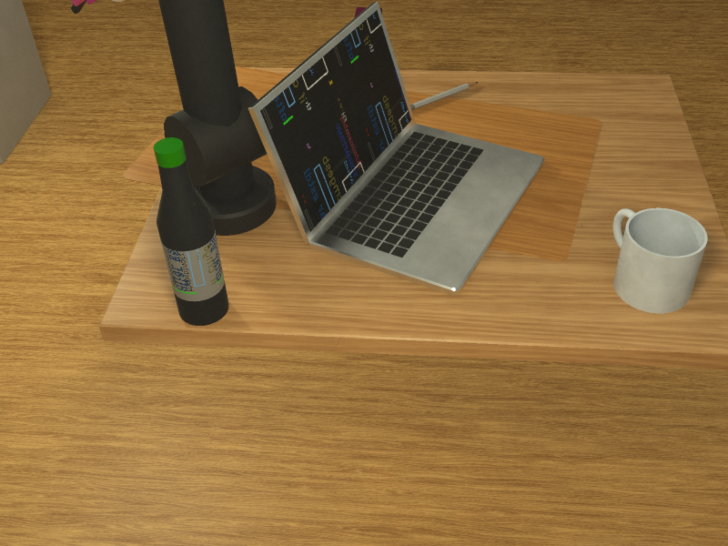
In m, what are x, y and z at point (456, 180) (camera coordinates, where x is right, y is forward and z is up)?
(0.127, 1.172, 0.127)

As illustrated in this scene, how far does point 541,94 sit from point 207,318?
2.244 ft

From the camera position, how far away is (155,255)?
109.6 cm

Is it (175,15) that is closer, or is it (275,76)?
(175,15)

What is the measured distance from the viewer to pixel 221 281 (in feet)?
3.221

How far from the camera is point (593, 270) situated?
1048mm

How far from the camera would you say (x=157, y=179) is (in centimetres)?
121.9

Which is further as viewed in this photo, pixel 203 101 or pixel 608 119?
pixel 608 119

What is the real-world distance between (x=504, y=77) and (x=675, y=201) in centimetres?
39.1

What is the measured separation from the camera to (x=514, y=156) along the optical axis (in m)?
1.213

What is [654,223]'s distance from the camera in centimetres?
101.0

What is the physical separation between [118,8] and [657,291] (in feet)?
9.989

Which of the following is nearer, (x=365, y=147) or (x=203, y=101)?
(x=203, y=101)

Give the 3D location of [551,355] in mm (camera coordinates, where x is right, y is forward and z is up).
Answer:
(213, 969, -94)

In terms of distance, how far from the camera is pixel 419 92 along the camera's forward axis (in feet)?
4.519

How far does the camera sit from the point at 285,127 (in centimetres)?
103.6

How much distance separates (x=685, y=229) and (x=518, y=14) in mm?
2527

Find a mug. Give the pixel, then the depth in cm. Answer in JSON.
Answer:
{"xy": [652, 271], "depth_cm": 95.3}

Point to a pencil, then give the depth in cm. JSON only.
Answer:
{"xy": [441, 96], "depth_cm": 135.1}
